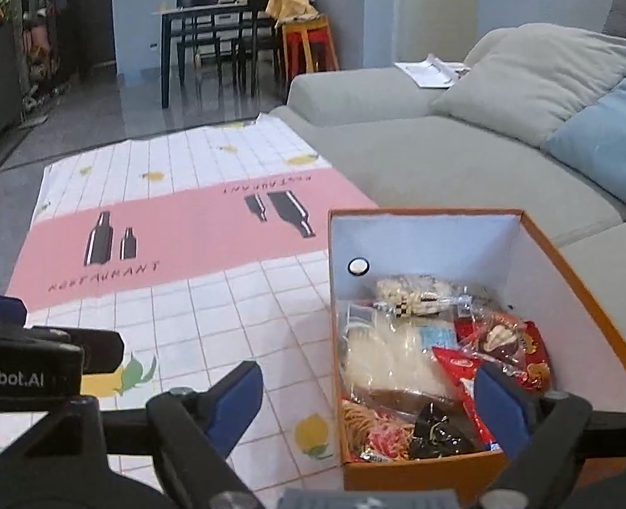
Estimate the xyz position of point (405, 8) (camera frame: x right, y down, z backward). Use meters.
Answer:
(0.526, -1.504, -2.500)

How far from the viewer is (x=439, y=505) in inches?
2.11

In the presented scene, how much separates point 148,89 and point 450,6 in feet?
9.075

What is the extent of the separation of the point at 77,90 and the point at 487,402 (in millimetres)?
5303

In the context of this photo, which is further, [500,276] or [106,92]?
[106,92]

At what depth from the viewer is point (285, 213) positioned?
0.710 metres

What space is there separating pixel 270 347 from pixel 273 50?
3.338 metres

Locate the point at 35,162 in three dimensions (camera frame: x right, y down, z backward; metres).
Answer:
(-1.717, -0.561, -2.430)

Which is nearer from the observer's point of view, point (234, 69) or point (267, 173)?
point (267, 173)

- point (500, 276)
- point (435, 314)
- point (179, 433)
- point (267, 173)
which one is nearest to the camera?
point (179, 433)

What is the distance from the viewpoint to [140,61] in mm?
4498

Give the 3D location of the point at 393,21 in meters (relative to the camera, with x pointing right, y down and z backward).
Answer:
(0.456, -1.418, -2.522)

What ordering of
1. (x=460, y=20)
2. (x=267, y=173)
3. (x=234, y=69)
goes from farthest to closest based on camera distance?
(x=234, y=69)
(x=460, y=20)
(x=267, y=173)

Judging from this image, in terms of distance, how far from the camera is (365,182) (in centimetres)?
80.8

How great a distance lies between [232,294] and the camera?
0.539 m

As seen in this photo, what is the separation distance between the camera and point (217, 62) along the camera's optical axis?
154.50 inches

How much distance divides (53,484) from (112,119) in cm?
354.1

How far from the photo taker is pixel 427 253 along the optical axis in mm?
482

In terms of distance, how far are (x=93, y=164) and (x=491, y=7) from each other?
1588mm

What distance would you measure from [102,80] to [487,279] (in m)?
5.328

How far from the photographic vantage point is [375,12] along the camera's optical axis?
2470mm

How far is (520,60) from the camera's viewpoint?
40.61 inches

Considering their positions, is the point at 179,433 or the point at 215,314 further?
the point at 215,314
